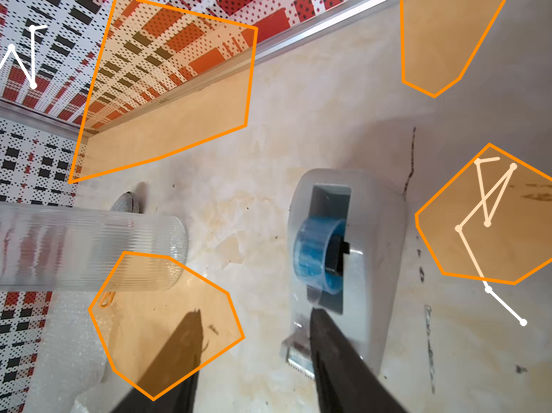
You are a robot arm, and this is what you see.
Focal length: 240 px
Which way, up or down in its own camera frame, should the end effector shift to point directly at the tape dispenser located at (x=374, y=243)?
Up.

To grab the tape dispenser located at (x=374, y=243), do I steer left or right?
Right.

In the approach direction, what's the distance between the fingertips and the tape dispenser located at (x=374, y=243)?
3.8 cm.

